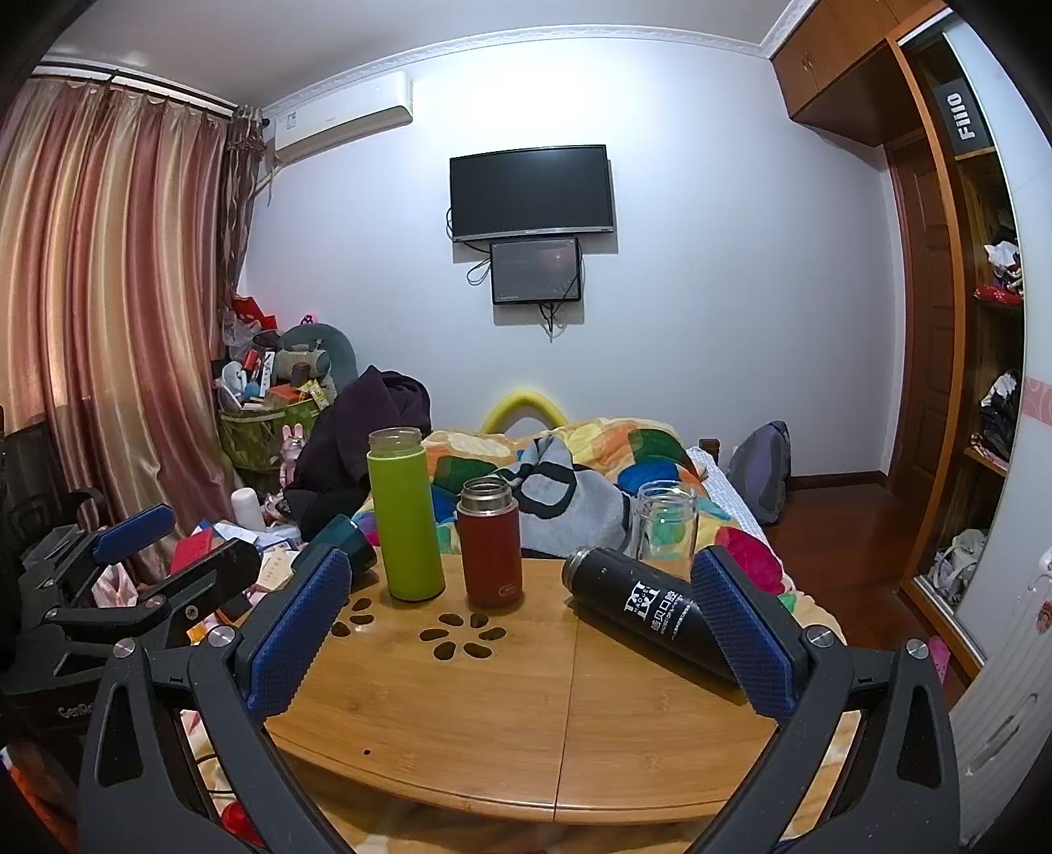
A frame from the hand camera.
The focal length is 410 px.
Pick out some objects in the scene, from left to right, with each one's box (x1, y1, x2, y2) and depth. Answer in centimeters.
white air conditioner: [275, 72, 413, 164], 147.6 cm
pink bunny toy: [279, 424, 305, 489], 121.3 cm
colorful quilt: [354, 418, 738, 554], 101.8 cm
green bottle: [368, 427, 445, 602], 38.0 cm
black monitor: [450, 145, 614, 241], 158.1 cm
red thermos: [456, 476, 522, 608], 37.2 cm
black monitor: [490, 236, 582, 305], 170.6 cm
gray garment: [496, 434, 631, 558], 69.2 cm
black thermos bottle: [562, 548, 736, 684], 30.1 cm
gray backpack: [727, 421, 791, 525], 160.2 cm

